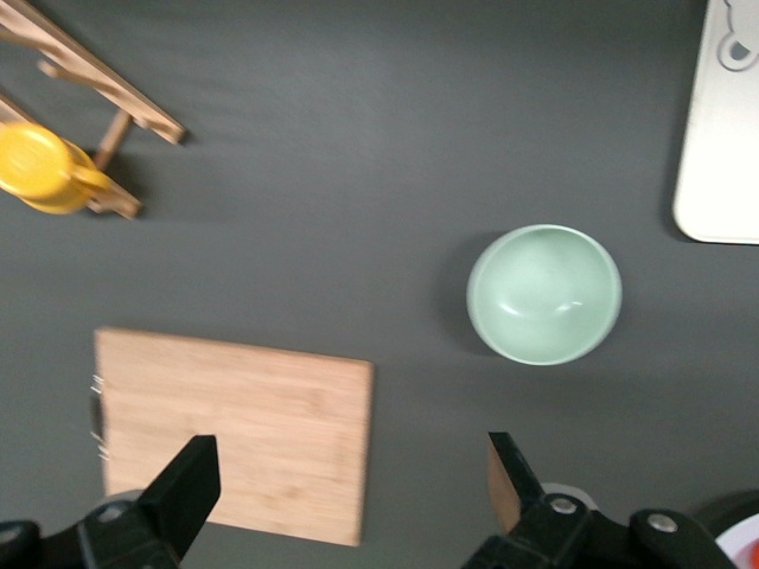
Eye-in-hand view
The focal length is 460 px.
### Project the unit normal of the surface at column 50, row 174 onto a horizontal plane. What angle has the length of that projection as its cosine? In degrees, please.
64°.

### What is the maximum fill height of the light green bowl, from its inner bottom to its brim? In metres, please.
0.05 m.

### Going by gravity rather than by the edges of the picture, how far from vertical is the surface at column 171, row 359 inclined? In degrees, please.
89°.

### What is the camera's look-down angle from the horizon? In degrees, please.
76°.

